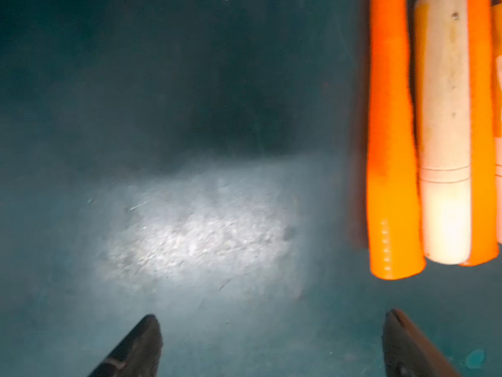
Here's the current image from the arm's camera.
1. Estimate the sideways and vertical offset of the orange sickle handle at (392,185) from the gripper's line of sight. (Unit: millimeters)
You'd go 68 mm right and 18 mm up.
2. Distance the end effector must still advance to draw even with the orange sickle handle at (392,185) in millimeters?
Estimated 69 mm.
